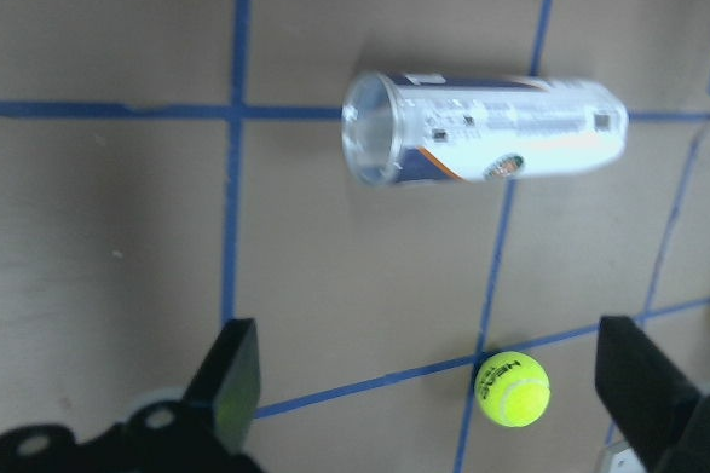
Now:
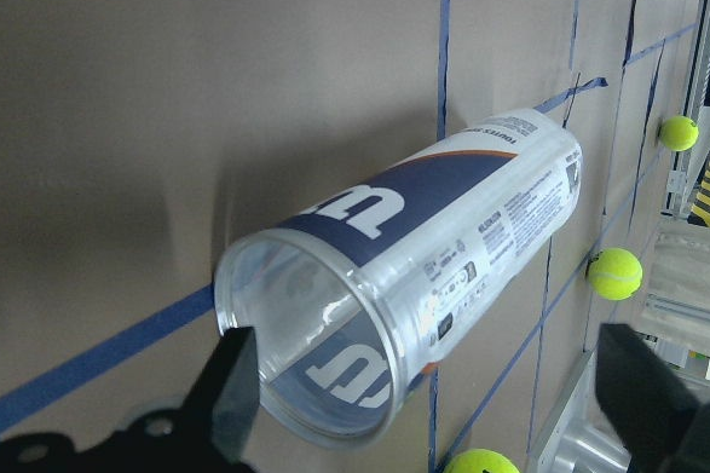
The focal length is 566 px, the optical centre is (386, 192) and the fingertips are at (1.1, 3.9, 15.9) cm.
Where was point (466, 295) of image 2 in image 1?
[462, 132]
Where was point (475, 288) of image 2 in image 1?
[471, 134]
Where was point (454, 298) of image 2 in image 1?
[451, 127]
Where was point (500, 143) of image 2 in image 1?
[542, 84]
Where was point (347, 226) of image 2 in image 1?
[404, 77]
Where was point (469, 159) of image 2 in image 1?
[509, 82]
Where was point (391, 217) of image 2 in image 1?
[433, 83]
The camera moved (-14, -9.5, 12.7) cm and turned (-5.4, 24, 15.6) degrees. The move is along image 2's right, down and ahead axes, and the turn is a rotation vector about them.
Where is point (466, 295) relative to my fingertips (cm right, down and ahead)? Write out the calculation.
In image 1: (462, 132)
Lens distortion: small
Corrected for the turn = (462, 132) rotated by (5.4, -24, -15.6) degrees = (194, 88)
Shift in x = 194 - 466 = -272 px
Pixels from centre = 194 - 386 = -192 px
Depth = (focal length * move right - pixels from centre * move ahead) / shift = (566 * (-14) - (-192) * 12.7) / (-272) = (-7924 - (-2438.4)) / (-272) = -5485.6 / (-272) = 20.2 cm
Right of the camera = (x - centre x) * depth / focal length = (466 - 386) * 20.2 / 566 = 2.9 cm
Down from the camera = (y - centre y) * depth / focal length = (295 - 192) * 20.2 / 566 = 3.7 cm
From the fingertips = (right, down, depth) - fingertips = (2.9, 3.7, 20.2) - (1.1, 3.9, 15.9) = (1.8, -0.2, 4.3) cm
If I closed now, would that point be between the fingertips? no
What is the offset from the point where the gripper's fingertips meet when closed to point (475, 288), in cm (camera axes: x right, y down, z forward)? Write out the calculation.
In image 1: (471, 134)
Lens distortion: small
Corrected for the turn = (471, 134) rotated by (5.4, -24, -15.6) degrees = (204, 88)
Shift in x = 204 - 475 = -271 px
Pixels from centre = 204 - 386 = -182 px
Depth = (focal length * move right - pixels from centre * move ahead) / shift = (566 * (-14) - (-182) * 12.7) / (-271) = (-7924 - (-2311.4)) / (-271) = -5612.6 / (-271) = 20.7 cm
Right of the camera = (x - centre x) * depth / focal length = (475 - 386) * 20.7 / 566 = 3.3 cm
Down from the camera = (y - centre y) * depth / focal length = (288 - 192) * 20.7 / 566 = 3.5 cm
From the fingertips = (right, down, depth) - fingertips = (3.3, 3.5, 20.7) - (1.1, 3.9, 15.9) = (2.2, -0.4, 4.8) cm
If I closed now, would that point be between the fingertips? no
